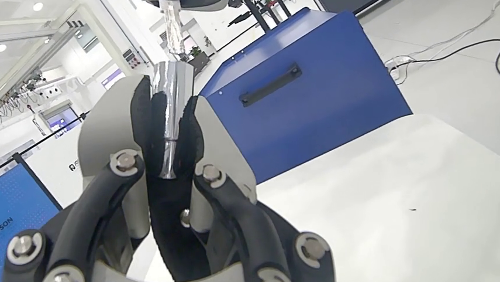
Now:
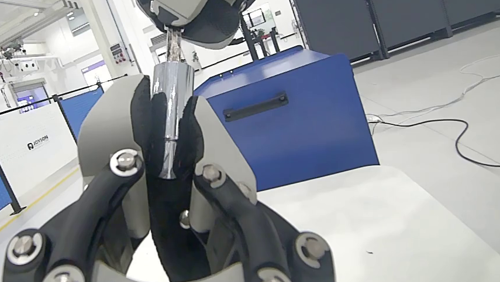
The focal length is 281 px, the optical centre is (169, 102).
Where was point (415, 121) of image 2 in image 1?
[448, 51]
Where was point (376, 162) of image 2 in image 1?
[408, 111]
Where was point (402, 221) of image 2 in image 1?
[440, 170]
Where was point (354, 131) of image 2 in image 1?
[376, 87]
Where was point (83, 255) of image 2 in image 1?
on the gripper
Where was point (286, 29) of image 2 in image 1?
out of view
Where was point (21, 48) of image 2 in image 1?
[41, 77]
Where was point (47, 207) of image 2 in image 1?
hidden
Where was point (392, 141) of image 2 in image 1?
[427, 79]
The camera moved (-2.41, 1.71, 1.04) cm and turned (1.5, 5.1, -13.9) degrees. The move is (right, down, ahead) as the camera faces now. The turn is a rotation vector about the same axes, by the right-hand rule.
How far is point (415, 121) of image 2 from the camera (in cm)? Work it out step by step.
Same point in image 1: (448, 51)
Lens distortion: too large to triangulate
Depth ≈ 184.2 cm
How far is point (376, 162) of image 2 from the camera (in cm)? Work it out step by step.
Same point in image 1: (408, 111)
Lens distortion: too large to triangulate
Depth ≈ 57.1 cm
